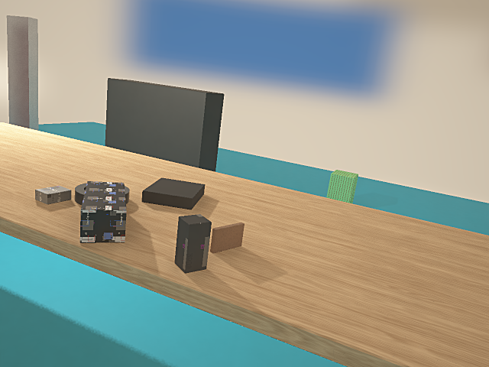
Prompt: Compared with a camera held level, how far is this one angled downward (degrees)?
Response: 14 deg.

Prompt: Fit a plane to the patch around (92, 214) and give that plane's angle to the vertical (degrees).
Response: 0 deg.

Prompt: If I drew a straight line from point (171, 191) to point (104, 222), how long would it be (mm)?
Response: 257 mm.

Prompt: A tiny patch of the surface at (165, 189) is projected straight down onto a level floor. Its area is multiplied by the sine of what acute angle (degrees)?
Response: 90 deg.

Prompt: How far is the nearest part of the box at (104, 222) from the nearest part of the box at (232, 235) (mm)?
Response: 143 mm.

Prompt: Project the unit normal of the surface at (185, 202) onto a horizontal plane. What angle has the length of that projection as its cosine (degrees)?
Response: 0 deg.

